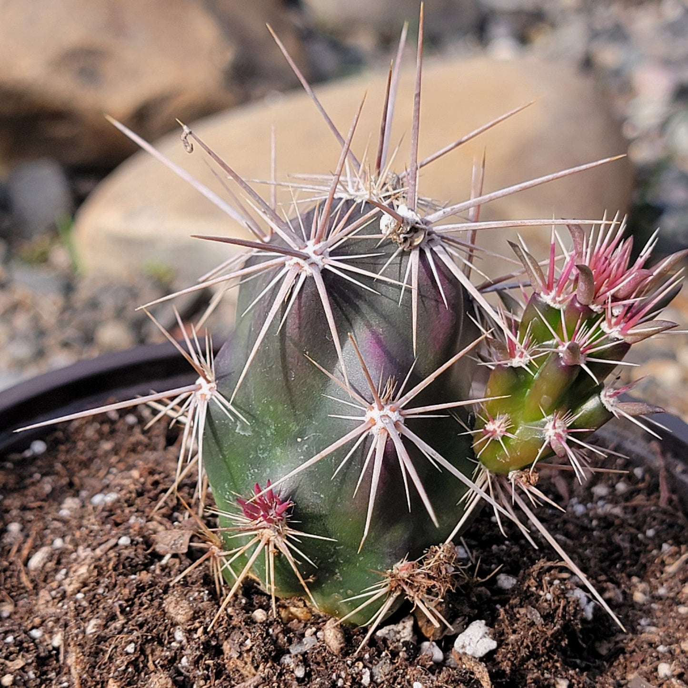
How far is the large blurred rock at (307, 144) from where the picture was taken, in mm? 368 mm.
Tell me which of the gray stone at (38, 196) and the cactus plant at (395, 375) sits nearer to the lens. The cactus plant.
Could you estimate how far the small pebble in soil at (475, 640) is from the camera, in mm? 166 mm.
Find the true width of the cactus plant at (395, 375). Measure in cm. 9.2 cm.
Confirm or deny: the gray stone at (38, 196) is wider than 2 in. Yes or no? No.
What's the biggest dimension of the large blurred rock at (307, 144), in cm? 16.8 cm.
